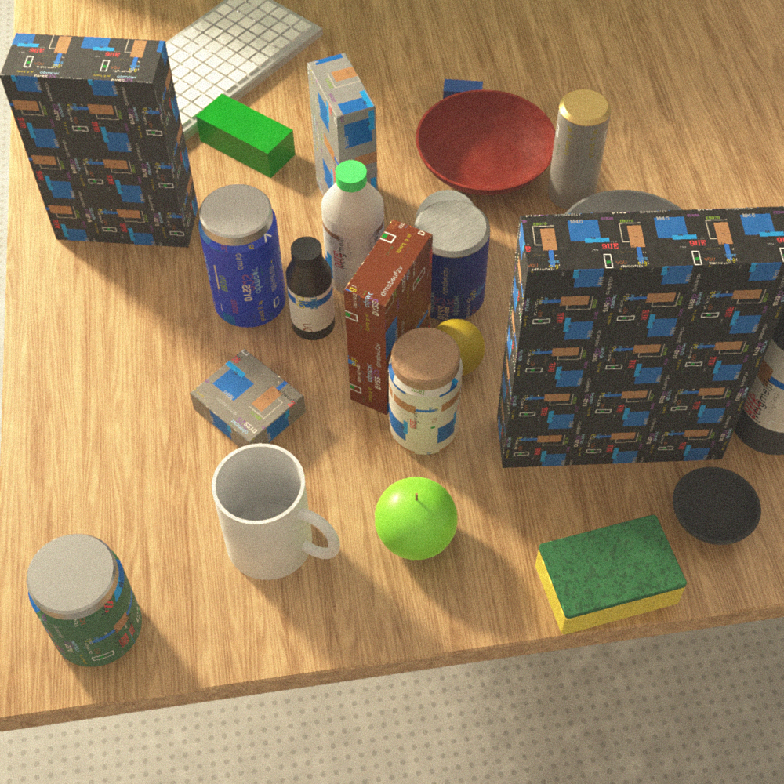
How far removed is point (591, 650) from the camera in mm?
1806

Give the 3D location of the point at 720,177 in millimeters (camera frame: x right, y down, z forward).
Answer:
(369, -240, 1395)

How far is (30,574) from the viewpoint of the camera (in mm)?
1004

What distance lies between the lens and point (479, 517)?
1155mm

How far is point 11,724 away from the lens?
3.481 feet

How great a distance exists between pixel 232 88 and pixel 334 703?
859mm

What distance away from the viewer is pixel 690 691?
1.770m

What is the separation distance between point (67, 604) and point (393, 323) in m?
0.371

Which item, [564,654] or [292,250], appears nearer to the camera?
[292,250]

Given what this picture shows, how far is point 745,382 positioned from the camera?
3.545 ft

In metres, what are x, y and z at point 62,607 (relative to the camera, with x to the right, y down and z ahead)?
(-0.261, 0.171, 0.987)

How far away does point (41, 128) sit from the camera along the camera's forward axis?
3.977 ft

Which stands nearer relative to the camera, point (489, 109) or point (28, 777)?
point (489, 109)

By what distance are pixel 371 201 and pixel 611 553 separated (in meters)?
0.410

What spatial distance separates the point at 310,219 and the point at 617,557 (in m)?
0.521

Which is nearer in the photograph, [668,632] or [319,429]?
[668,632]

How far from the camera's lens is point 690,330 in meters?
1.014
